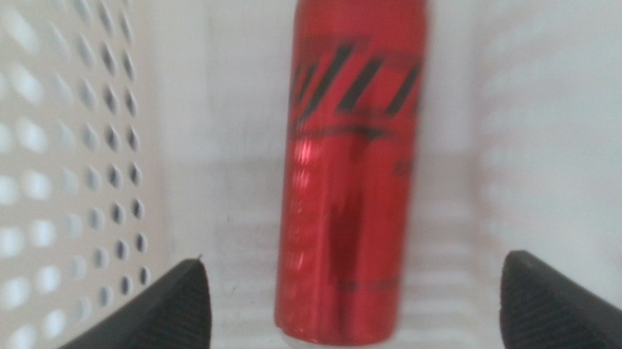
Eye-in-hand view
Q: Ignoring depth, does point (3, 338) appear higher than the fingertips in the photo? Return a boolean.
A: false
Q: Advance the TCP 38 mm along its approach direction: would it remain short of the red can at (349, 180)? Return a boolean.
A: true
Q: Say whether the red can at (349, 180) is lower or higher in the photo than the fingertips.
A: higher
